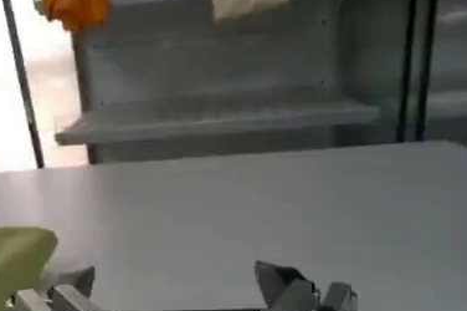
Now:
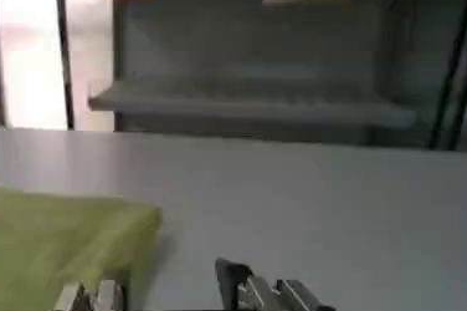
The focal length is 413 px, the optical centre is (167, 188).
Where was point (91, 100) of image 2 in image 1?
[57, 135]
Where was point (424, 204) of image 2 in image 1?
[383, 196]
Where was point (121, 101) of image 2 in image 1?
[87, 133]
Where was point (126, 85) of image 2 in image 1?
[94, 116]
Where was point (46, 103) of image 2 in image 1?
[16, 144]
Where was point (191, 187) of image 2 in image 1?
[144, 209]
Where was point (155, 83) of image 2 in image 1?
[122, 111]
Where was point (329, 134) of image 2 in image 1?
[301, 140]
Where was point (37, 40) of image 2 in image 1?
[3, 84]
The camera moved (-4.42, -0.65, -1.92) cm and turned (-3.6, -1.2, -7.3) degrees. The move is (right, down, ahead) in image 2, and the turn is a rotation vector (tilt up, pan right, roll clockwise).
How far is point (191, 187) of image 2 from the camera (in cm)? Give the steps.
Same point in image 1: (144, 209)
Lens distortion: small
Corrected for the turn = (144, 209) rotated by (3.6, 1.2, 7.3) degrees = (152, 181)
Shift in x = 152 - 191 = -39 px
Pixels from centre = 152 - 167 = -15 px
Depth = (focal length * move right - pixels from centre * move ahead) / shift = (413 * (-4.42) - (-15) * (-1.92)) / (-39) = (-1825.46 - 28.8) / (-39) = -1854.26 / (-39) = 47.5 cm
